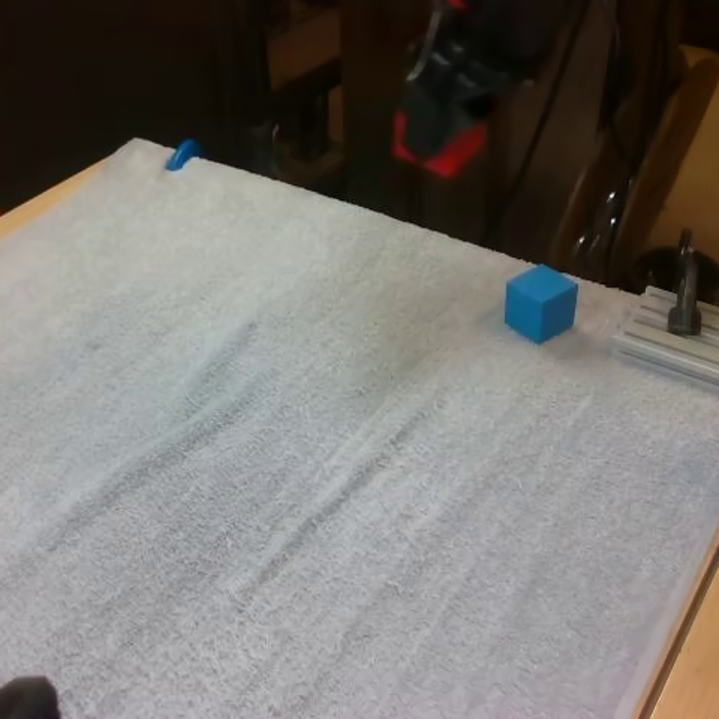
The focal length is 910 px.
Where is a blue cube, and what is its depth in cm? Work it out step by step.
Position in the image: (541, 295)
Endpoints: (536, 342), (544, 266)
Apparent size = √((544 - 536)² + (342 - 266)²) = 76 px
Physical size ≈ 6.3 cm
Depth = focal length × physical size / apparent size = 910 × 6.3 / 76 = 75.4 cm
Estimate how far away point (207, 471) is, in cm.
63.2
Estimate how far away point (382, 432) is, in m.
0.658
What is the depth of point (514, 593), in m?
0.543
